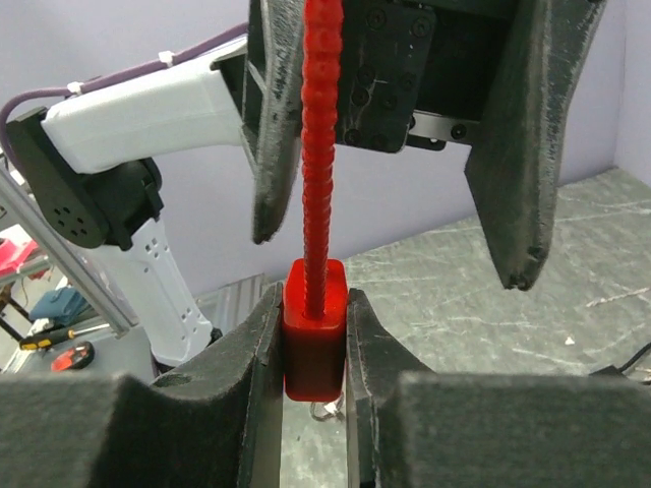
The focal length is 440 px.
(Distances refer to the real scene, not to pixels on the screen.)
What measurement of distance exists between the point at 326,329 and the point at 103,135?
0.304m

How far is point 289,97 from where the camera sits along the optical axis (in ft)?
0.342

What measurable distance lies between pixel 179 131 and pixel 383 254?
0.558 m

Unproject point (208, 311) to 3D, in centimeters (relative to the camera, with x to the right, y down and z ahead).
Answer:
(-22.6, 13.0, 85.5)

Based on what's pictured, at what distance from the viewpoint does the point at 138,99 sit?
12.09 inches

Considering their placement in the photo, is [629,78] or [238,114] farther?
[629,78]

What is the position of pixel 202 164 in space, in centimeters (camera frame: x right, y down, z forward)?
(-20.9, -13.6, 75.8)

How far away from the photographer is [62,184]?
0.373 meters

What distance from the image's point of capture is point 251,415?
83mm

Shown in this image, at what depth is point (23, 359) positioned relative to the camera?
0.931 m

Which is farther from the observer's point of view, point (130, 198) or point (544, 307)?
point (544, 307)

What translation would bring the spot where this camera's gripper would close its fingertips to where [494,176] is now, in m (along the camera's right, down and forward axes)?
(0.051, -0.037, -0.024)

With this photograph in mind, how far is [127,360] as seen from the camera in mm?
818

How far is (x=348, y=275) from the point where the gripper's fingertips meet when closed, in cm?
66.4

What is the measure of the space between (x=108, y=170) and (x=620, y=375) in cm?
56.4

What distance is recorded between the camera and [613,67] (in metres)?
0.718

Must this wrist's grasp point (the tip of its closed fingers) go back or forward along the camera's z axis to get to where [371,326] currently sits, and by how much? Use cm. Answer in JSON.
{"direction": "back", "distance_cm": 4.4}

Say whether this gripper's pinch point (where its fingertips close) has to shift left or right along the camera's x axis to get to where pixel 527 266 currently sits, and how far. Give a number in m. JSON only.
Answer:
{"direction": "right", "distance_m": 0.048}

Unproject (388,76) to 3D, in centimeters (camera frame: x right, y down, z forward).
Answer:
(2.2, -5.8, 15.3)

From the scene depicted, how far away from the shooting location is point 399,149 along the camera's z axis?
0.165 meters

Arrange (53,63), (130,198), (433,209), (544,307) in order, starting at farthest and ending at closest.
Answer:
(433,209) → (53,63) → (544,307) → (130,198)

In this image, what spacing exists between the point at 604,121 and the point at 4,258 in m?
1.550

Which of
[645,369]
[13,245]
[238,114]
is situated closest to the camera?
[238,114]

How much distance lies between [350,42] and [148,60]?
0.644 meters

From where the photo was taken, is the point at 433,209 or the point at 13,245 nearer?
the point at 433,209

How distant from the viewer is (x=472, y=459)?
30mm

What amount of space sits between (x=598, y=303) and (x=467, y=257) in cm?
21.2
